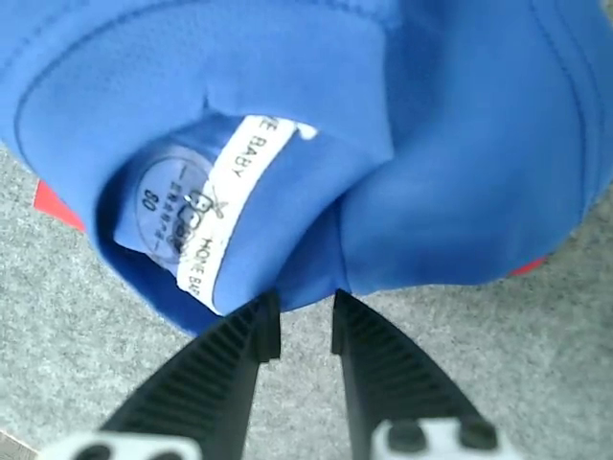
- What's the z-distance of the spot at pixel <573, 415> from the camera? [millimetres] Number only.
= 184
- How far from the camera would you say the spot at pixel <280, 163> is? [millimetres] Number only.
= 95
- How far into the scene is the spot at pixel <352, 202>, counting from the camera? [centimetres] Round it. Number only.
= 13
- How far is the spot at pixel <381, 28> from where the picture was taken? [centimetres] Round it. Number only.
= 7
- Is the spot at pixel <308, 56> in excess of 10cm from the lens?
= No
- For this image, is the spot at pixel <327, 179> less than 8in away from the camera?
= Yes
